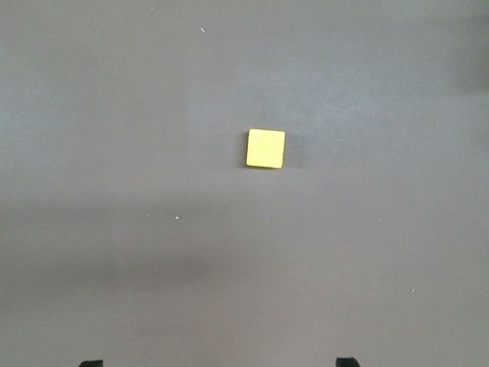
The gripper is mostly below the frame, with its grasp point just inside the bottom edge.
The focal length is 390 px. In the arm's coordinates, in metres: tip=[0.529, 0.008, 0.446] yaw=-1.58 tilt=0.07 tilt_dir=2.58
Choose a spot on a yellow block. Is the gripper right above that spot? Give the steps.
Yellow block: at (265, 150)
Spot straight below the gripper: (247, 211)
Gap right in the image ~ 0.028 m
Gap up in the image ~ 0.090 m
Image right, in the arm's axes = (cos(yaw), sin(yaw)) = (cos(-1.58), sin(-1.58)) = (-0.009, -1.000)
Image up, in the arm's axes = (-sin(yaw), cos(yaw)) = (1.000, -0.009)
Move = gap right * image right + gap up * image up = 0.028 * (-0.009, -1.000) + 0.090 * (1.000, -0.009) = (0.090, -0.029) m
Goal = tip + move = (0.529, 0.008) + (0.090, -0.029) = (0.619, -0.021) m
Length of the move = sqrt(0.090**2 + (-0.029)**2) = 0.095 m
Lined up (within 0.02 m)? 0.095 >= 0.02, so no
